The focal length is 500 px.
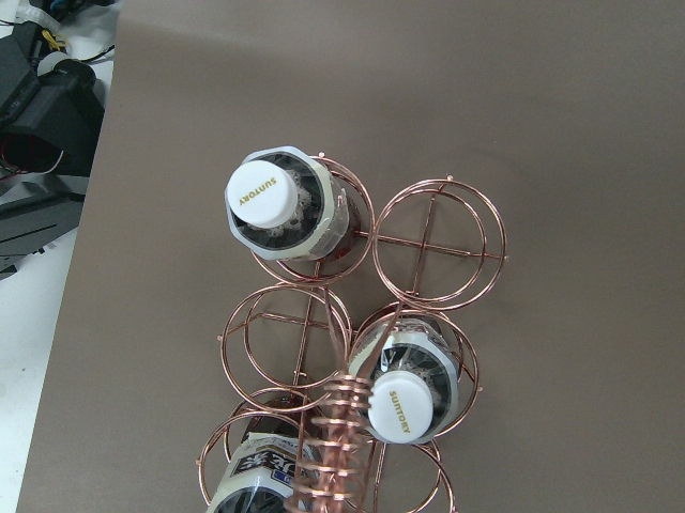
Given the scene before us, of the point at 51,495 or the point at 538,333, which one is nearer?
the point at 538,333

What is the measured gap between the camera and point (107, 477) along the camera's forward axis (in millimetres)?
460

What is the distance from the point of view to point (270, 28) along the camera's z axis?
0.441m

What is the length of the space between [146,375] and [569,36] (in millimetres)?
479

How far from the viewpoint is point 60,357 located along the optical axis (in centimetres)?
46.0

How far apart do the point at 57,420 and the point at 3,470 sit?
17.9cm

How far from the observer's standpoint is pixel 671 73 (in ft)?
1.377

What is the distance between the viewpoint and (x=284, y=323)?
0.447 m

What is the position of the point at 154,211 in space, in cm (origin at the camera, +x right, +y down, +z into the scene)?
(-17.1, -4.4, 45.1)

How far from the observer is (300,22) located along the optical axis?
0.439 m

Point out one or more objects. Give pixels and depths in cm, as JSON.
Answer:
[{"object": "basket", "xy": [438, 230], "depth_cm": 43.6}, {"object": "twisted handle", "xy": [340, 429], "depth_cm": 26.7}]

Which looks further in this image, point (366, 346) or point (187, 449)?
point (187, 449)

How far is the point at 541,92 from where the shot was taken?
1.402 ft

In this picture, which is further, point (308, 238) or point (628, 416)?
point (628, 416)

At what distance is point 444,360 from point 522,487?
0.228 metres

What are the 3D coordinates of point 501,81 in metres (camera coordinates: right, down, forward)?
(0.137, -0.154, 0.429)

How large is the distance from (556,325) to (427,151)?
7.40 inches

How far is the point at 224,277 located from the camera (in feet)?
1.473
